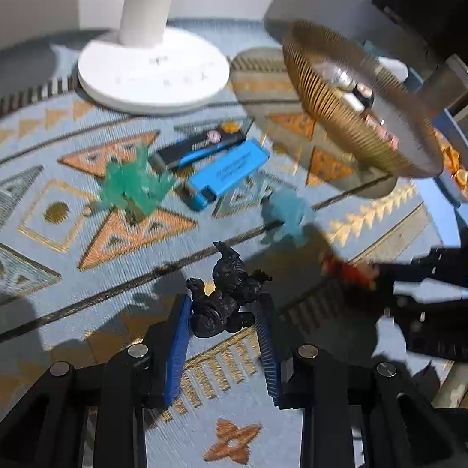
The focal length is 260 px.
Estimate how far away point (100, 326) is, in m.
0.14
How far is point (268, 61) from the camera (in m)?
0.31
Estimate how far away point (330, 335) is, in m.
0.19
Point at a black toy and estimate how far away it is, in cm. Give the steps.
Pixel: (215, 313)
Edges: (196, 336), (244, 267)
Apparent size = √((244 − 196)² + (336 − 267)²) = 84 px
True size ≈ 4.1 cm
Distance = focal length × true size / apparent size = 260 × 4.1 / 84 = 12.7 cm
